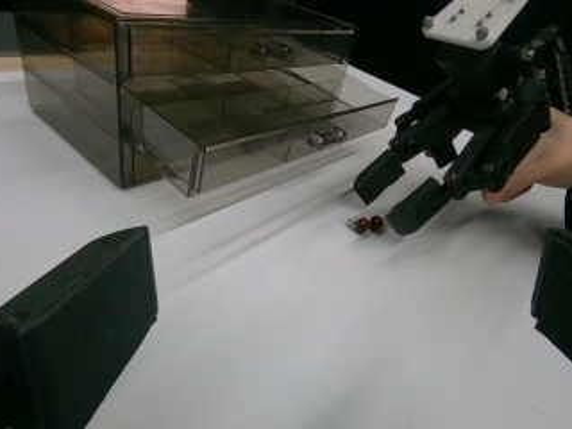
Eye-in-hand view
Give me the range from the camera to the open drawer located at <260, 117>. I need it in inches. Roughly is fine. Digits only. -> 13
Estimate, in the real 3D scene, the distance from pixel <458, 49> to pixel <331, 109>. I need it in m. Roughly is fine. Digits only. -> 0.15
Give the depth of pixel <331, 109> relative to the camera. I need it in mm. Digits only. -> 378
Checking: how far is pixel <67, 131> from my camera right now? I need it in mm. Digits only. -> 289
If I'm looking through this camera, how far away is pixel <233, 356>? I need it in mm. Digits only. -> 184
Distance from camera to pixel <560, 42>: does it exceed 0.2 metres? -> yes
